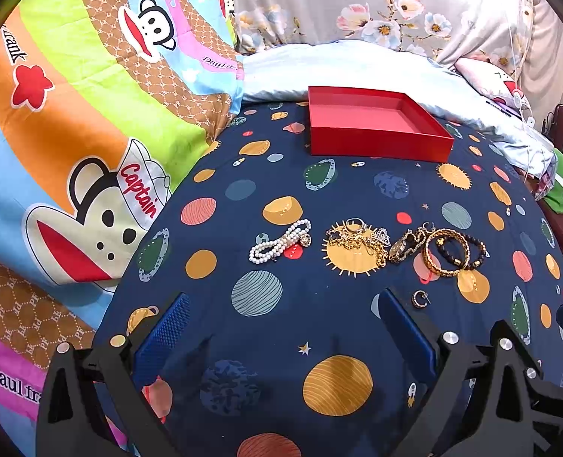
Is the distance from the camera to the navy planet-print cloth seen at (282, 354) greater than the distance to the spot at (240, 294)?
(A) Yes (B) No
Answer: B
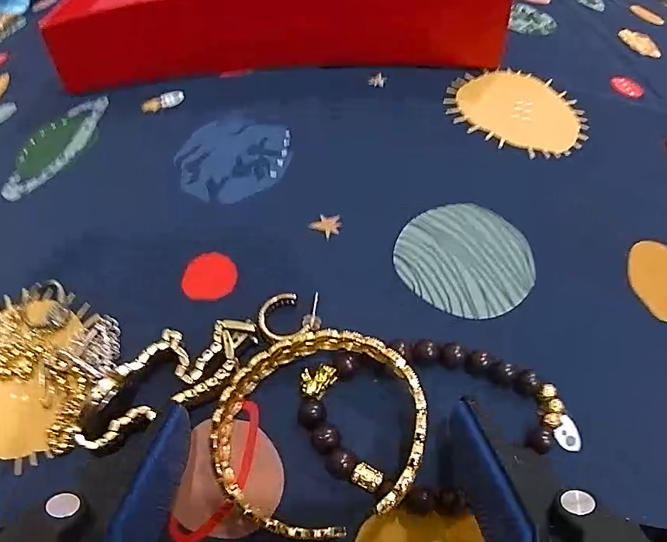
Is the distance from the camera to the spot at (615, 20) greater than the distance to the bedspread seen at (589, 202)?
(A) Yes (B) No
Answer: A
